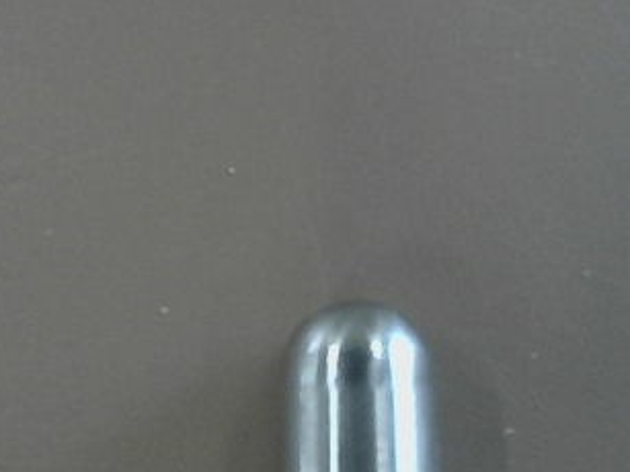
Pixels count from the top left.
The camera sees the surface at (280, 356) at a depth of 16.3 centimetres.
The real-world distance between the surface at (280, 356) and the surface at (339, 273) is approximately 1.7 centimetres.
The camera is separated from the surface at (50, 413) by 16.4 centimetres.
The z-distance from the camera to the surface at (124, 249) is 16.6 centimetres.
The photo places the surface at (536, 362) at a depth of 16.2 centimetres.
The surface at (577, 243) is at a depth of 16.4 centimetres.
